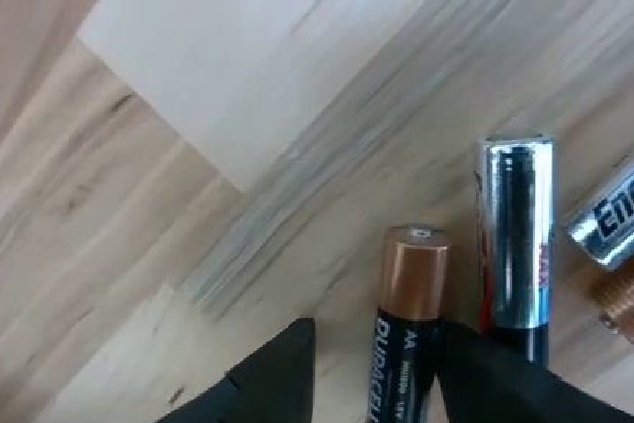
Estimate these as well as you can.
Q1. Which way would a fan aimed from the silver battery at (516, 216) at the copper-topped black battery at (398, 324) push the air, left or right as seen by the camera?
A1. left

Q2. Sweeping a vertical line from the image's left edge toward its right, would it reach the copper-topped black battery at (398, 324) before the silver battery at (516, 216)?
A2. yes

